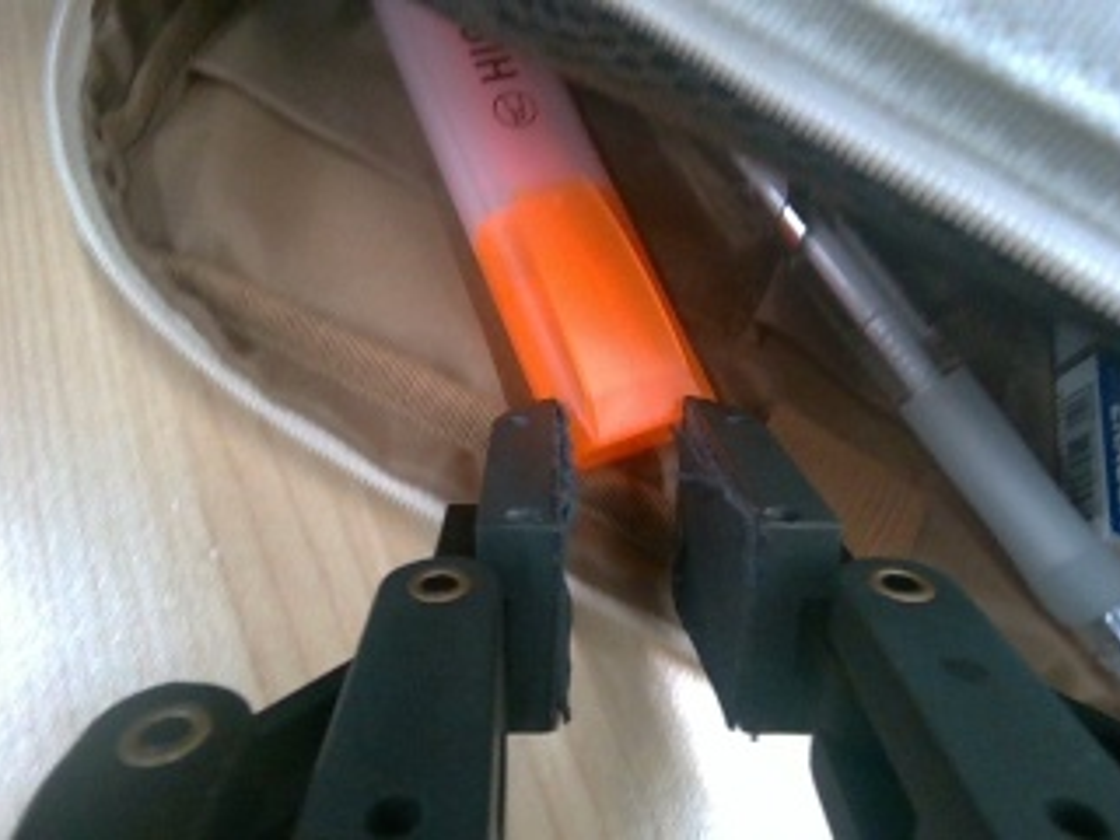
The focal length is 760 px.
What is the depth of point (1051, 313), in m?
0.129
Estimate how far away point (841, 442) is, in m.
0.111
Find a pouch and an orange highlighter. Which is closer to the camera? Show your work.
Pouch: at (264, 215), depth: about 12.5 cm
Orange highlighter: at (603, 358), depth: about 9.4 cm
Compare the depths: 9.4 < 12.5
Closer: orange highlighter
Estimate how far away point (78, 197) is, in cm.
11.4
